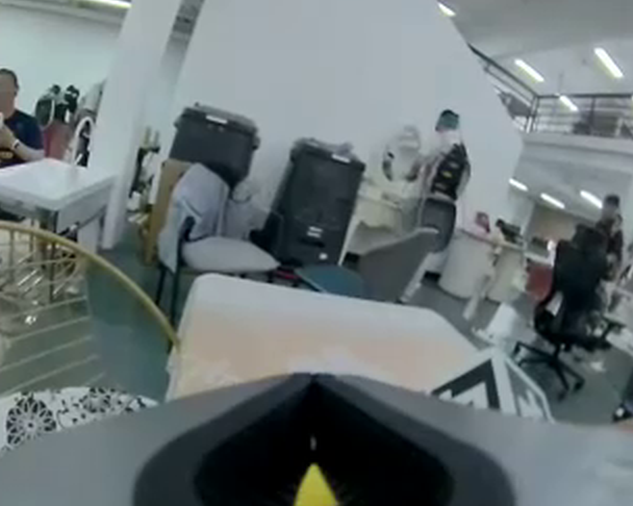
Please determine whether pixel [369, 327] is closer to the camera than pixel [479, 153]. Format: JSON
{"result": true}
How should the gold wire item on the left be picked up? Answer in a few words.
Gently, by its thick rim.
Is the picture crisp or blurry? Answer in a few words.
Somewhat blurry and soft.
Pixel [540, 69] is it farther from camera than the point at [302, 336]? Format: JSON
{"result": true}
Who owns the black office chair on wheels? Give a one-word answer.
Unknown
